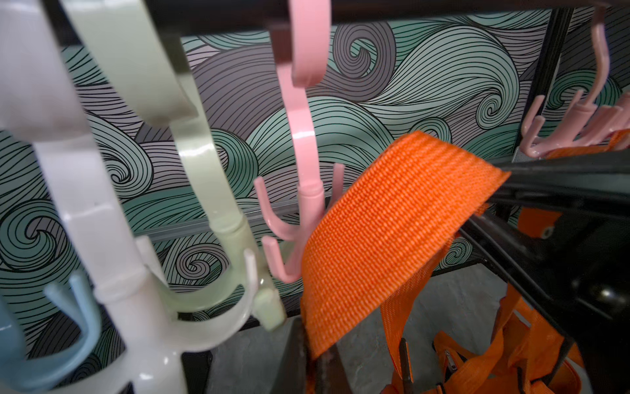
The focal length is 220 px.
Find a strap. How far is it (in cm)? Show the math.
Position in the image: (414, 225)
Endpoints: (333, 343), (444, 142)
Span in pixels = sqrt((444 - 333)**2 + (343 - 142)**2) = 230 px
Real span ~ 7.3 cm
Distance = focal length * real span / span in pixels = 220 * 7.3 / 230 = 7.0 cm
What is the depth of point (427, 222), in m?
0.068
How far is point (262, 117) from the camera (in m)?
0.540
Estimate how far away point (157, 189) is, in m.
0.551
